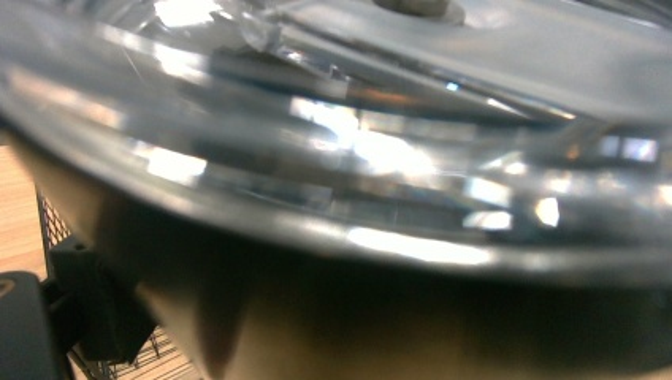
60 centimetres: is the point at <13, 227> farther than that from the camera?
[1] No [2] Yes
1
